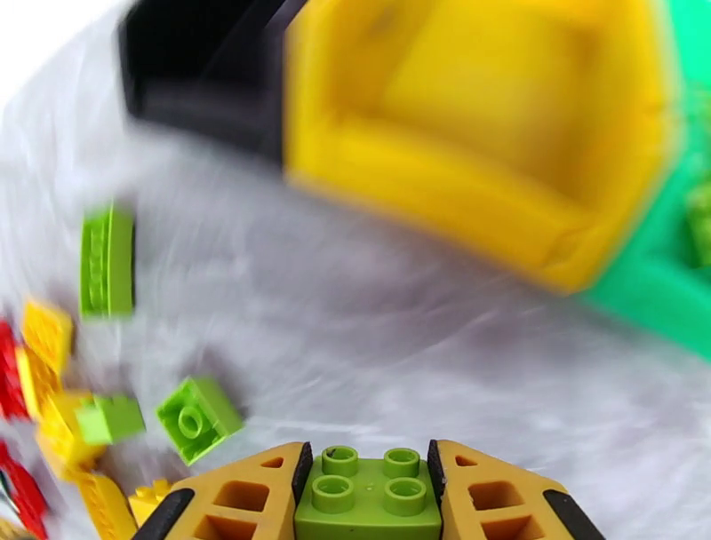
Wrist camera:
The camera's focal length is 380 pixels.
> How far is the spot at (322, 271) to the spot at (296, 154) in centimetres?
5.6 centimeters
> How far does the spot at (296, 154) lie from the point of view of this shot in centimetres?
13.3 centimeters
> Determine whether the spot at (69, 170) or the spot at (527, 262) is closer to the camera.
the spot at (527, 262)
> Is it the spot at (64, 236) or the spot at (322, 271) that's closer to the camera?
the spot at (322, 271)
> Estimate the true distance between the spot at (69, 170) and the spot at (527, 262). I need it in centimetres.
31.6 centimeters
